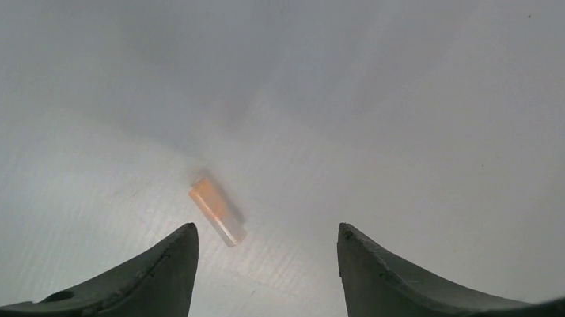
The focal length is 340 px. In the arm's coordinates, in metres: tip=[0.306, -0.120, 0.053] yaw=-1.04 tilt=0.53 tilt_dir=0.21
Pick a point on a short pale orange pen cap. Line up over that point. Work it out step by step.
Short pale orange pen cap: at (217, 212)
Spot straight below the gripper: (252, 191)
Gap right in the picture: about -0.020 m
Gap up in the picture: about -0.011 m
Picture right, in the arm's axes = (cos(yaw), sin(yaw)) = (cos(-1.04), sin(-1.04)) = (0.506, -0.862)
Picture up, in the arm's axes = (-sin(yaw), cos(yaw)) = (0.862, 0.506)
Move = gap right * picture right + gap up * picture up = -0.020 * (0.506, -0.862) + (-0.011) * (0.862, 0.506) = (-0.020, 0.012) m
Goal = tip + move = (0.306, -0.120) + (-0.020, 0.012) = (0.286, -0.108) m
Length of the move = sqrt((-0.020)^2 + 0.012^2) = 0.023 m
Lined up to begin with (within 0.02 m)? 0.023 >= 0.02, so no
